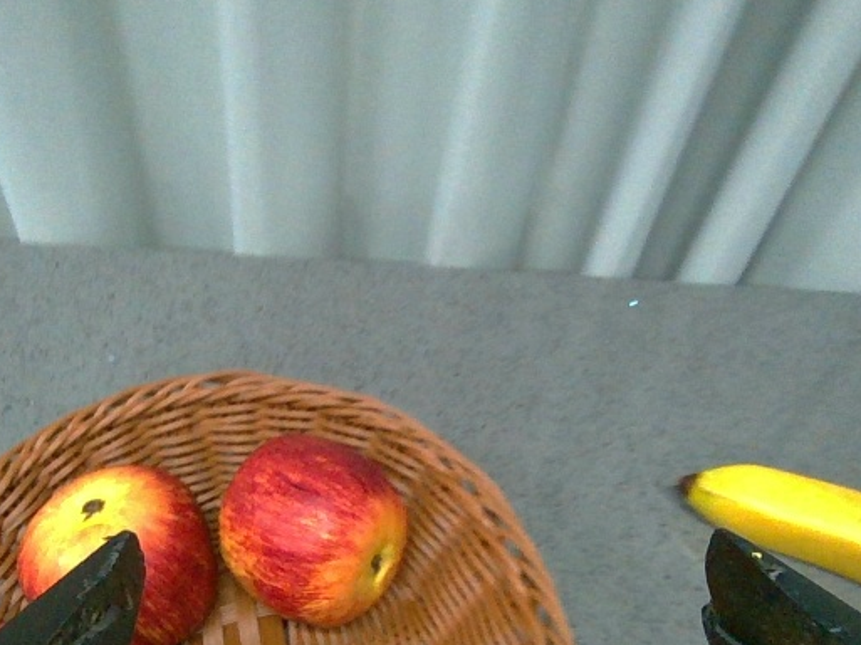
1. To increase the gap between the banana and the apple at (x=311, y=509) by moving only the banana, do I sweep it left or right in the image?
right
2. Would the banana appear on the left or right if this photo were shown unmirrored?
right
